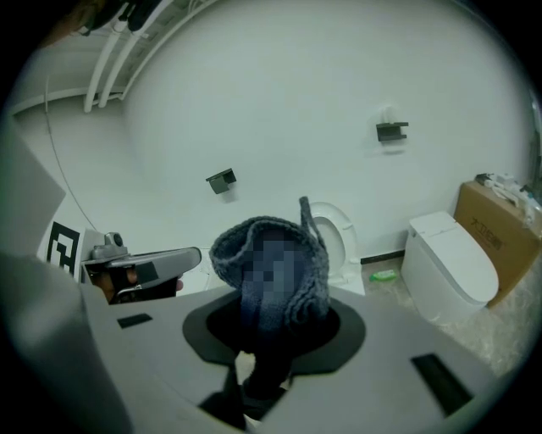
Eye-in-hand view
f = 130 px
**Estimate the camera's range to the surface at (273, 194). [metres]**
I'd estimate 0.890 metres.

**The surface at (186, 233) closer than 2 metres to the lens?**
yes

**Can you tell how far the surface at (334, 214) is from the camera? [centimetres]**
Estimated at 53.1 centimetres.

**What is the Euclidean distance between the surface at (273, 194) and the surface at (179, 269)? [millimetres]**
~808 millimetres

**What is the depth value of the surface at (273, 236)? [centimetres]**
7.9 centimetres or so.

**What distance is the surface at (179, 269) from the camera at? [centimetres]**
Looks like 12.2 centimetres.

